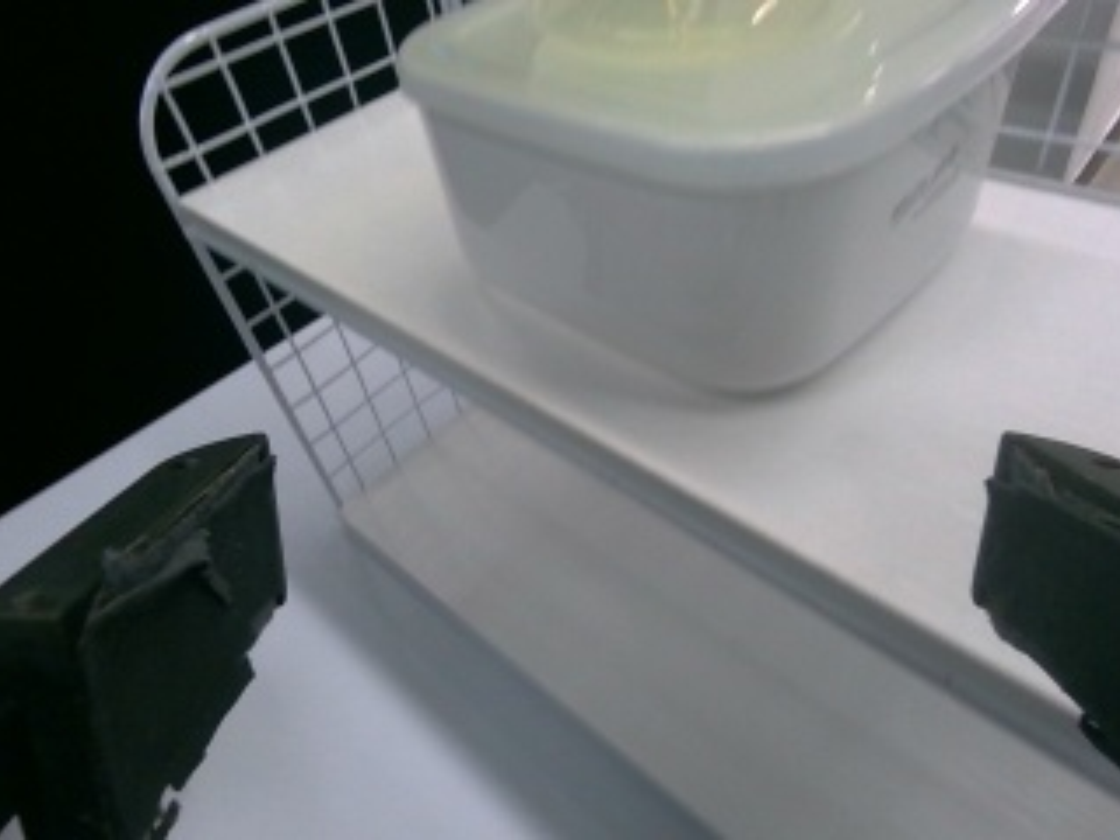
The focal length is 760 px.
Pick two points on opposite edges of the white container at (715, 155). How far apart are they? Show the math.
Real span ≈ 12.8 cm
Edge pixels: (449, 196), (974, 196)
Span in the image = 974 − 449 = 525 px
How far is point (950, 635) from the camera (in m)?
0.12
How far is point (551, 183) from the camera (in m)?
0.16
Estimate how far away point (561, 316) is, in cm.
19.5
